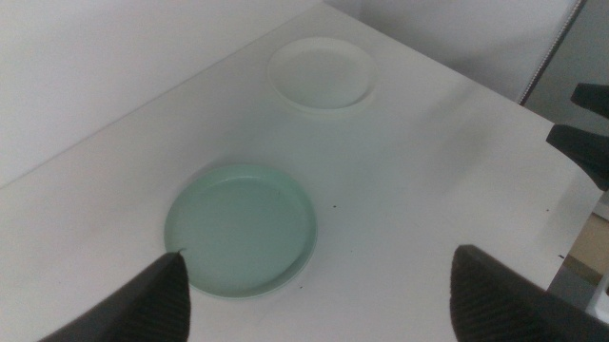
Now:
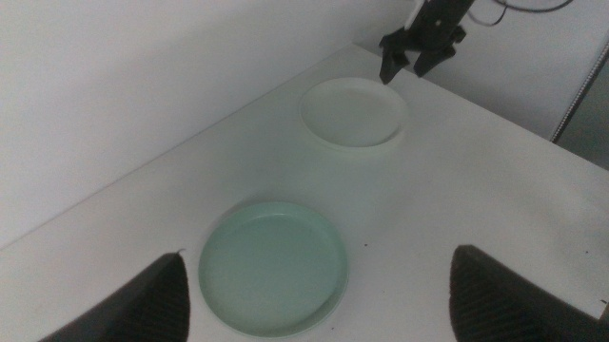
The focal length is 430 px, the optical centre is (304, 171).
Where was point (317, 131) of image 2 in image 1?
[287, 92]
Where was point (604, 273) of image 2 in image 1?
[563, 231]
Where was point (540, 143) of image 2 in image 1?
[508, 106]
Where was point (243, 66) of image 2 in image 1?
[209, 23]
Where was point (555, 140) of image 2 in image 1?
[522, 102]
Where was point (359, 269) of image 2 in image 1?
[328, 229]
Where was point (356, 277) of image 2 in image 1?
[325, 238]
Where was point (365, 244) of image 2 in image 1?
[335, 205]
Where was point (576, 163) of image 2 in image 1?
[541, 126]
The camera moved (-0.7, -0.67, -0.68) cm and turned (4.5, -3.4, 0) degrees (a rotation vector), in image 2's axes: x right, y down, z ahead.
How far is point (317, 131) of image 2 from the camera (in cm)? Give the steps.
In image 1: (287, 92)
Lens distortion: small
Corrected for the turn = (287, 92) rotated by (-4.5, 3.4, 0) degrees = (313, 127)
Parallax in x = 313 − 317 = -4 px, too small to triangulate
Estimated depth ≈ 73.6 cm
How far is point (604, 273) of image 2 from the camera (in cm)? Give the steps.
In image 1: (563, 231)
Lens distortion: small
Corrected for the turn = (563, 231) rotated by (-4.5, 3.4, 0) degrees = (603, 269)
Parallax in y = 269 − 273 = -4 px, too small to triangulate
Estimated depth ≈ 56.0 cm
